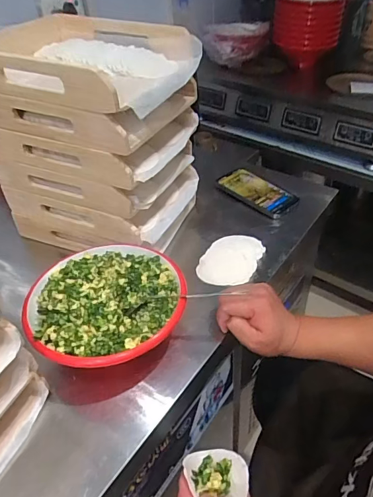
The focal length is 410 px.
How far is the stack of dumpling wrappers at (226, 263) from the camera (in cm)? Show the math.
Edges: (198, 260), (261, 259)
Real span ≈ 10.1 cm
Span in the image = √((261 - 198)² + (260 - 259)²) = 63 px
Distance = focal length × real span / span in the image = 410 × 10.1 / 63 = 65.7 cm
